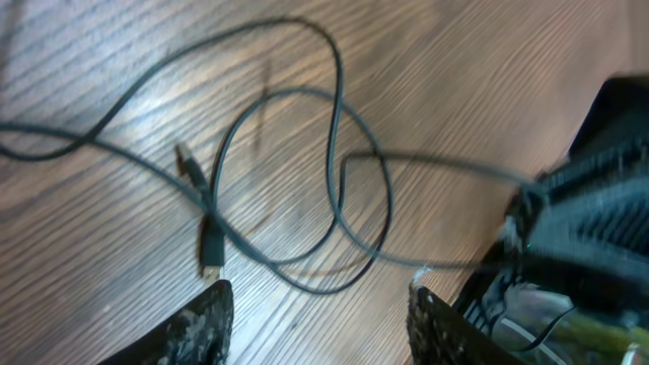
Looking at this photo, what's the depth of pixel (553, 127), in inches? ~19.9 inches
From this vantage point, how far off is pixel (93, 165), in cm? ~17.9 centimeters
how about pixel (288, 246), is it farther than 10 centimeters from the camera yes
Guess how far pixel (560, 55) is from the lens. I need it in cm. ~48.6 centimeters
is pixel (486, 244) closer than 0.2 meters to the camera no
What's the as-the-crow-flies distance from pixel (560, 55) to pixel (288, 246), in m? ~0.503 meters
